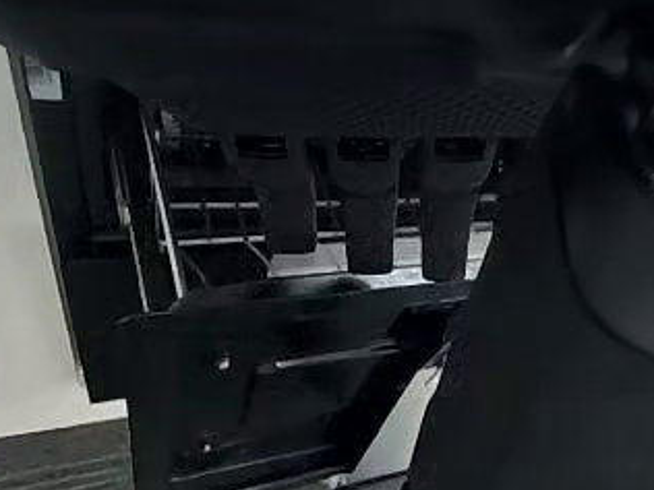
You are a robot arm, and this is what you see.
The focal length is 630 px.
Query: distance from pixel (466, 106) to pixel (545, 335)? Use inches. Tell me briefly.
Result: Straight line: 1.1 inches.
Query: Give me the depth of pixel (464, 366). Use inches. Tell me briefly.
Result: 2.8 inches or so.
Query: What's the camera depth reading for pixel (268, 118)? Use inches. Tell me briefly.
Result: Estimated at 3.1 inches.
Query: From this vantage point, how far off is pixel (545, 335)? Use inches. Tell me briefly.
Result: Its depth is about 2.3 inches.
